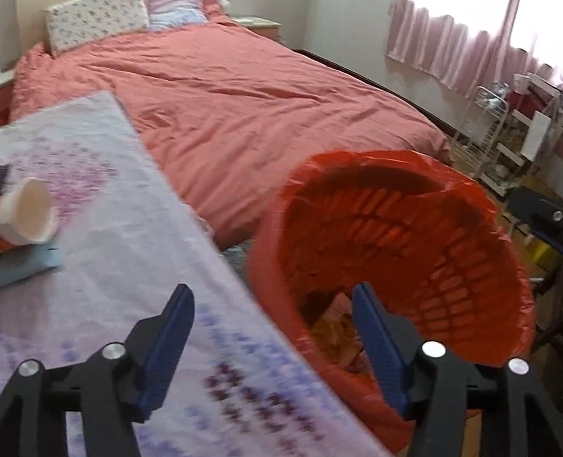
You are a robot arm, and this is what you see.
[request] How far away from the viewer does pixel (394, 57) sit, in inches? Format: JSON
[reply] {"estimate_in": 82.2}
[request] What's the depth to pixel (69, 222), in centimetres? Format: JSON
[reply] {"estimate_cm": 20.3}
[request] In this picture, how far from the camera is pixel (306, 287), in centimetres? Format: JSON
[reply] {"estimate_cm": 40.7}
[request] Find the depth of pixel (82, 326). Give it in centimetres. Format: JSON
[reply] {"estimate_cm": 15.4}
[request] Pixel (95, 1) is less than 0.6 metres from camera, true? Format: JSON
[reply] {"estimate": false}
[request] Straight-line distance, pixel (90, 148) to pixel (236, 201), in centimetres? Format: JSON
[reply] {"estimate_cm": 36.4}
